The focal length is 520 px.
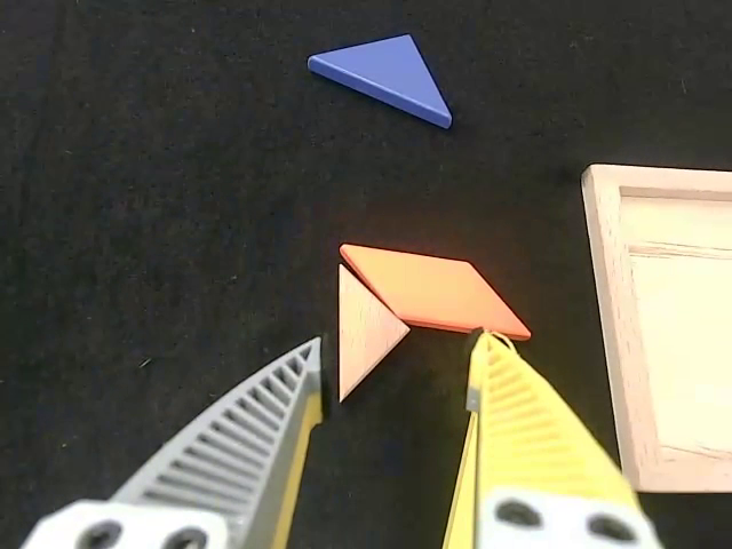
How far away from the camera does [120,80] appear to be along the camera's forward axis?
0.22 metres

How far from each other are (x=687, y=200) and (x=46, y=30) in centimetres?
28.0

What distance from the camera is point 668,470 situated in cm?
17.9

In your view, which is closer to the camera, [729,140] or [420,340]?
[420,340]

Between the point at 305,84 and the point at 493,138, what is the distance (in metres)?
0.08

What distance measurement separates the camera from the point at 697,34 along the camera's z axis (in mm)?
250

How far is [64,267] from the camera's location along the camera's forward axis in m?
0.19

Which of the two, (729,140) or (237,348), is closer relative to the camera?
(237,348)

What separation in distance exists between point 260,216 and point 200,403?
0.07 metres

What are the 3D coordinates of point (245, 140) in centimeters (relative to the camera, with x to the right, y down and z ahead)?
(-4.4, -5.1, 21.0)

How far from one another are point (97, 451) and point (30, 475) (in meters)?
0.02

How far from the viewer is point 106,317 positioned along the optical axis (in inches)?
7.14

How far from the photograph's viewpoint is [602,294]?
0.20 m

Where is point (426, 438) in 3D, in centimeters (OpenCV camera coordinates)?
(2.4, 5.7, 17.5)

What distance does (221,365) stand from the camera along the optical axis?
17.8 cm

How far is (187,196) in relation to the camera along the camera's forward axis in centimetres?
20.0

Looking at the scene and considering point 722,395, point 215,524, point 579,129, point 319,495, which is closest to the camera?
point 215,524

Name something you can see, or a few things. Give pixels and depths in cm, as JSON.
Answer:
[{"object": "orange parallelogram", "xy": [435, 289], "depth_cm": 18.9}, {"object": "small plain wooden triangle", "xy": [364, 332], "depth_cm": 17.9}, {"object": "purple triangle", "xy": [388, 74], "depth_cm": 22.4}]
